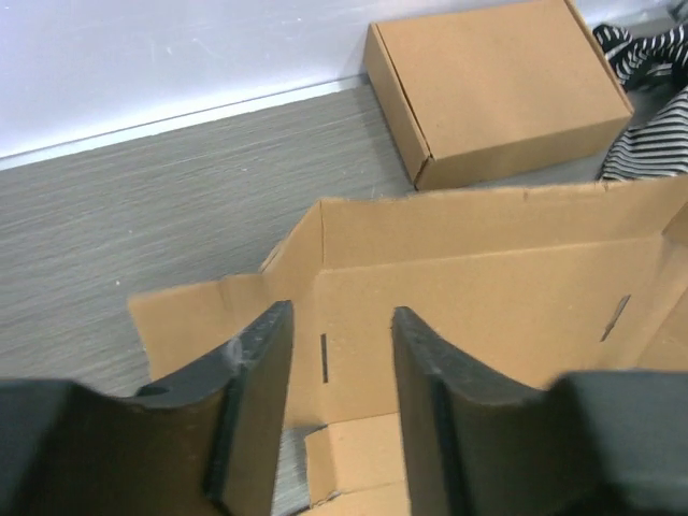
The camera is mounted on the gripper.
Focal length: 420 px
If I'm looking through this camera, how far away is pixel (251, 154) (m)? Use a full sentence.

Pixel (251, 154) has a depth from the camera of 0.468 m.

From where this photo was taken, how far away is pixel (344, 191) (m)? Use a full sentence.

The z-distance from the camera to pixel (344, 191) is 0.468 m.

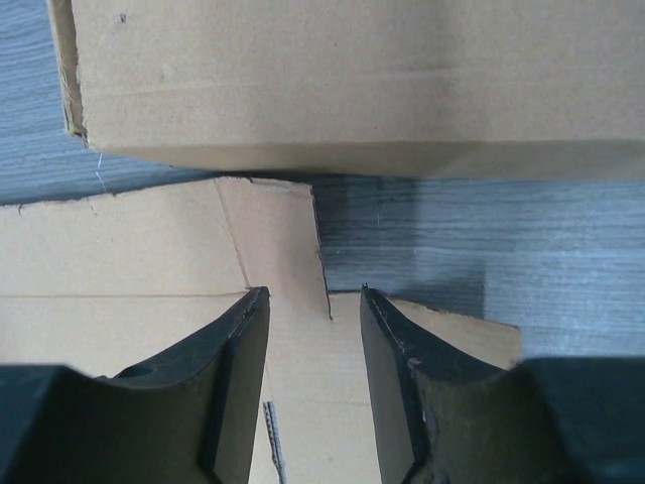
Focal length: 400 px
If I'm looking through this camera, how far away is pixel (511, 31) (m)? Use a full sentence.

Pixel (511, 31) has a depth from the camera of 0.089 m.

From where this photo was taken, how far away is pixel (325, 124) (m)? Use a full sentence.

The z-distance from the camera to pixel (325, 124) is 0.106 m.

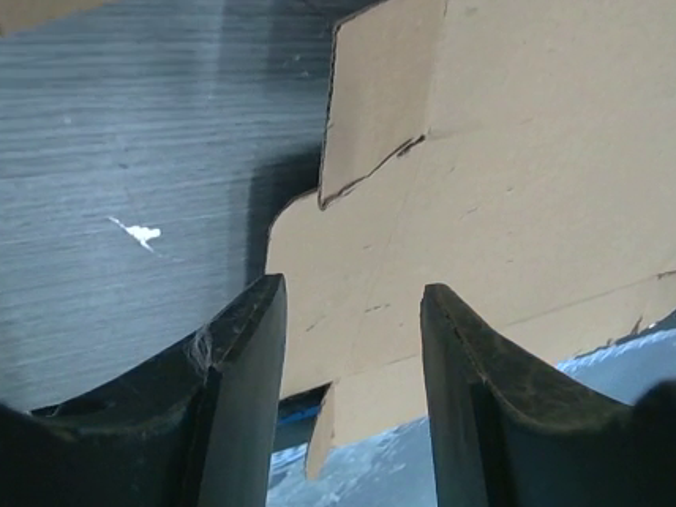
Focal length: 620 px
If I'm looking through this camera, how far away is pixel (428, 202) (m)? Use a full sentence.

Pixel (428, 202) has a depth from the camera of 0.257 m.

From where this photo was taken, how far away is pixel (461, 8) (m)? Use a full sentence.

The z-distance from the camera to pixel (461, 8) is 0.183 m.

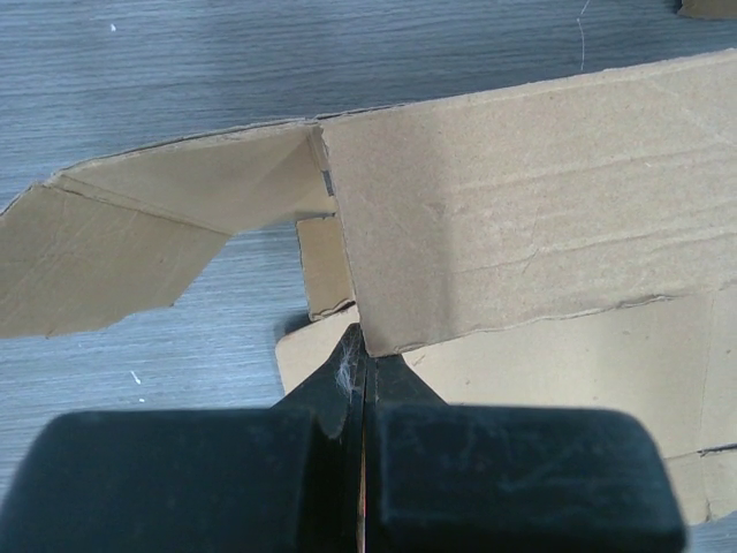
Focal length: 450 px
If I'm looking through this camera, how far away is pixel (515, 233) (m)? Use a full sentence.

Pixel (515, 233) has a depth from the camera of 0.109 m.

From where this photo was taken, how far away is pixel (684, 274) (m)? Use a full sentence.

The z-distance from the camera to pixel (684, 274) is 0.111 m.

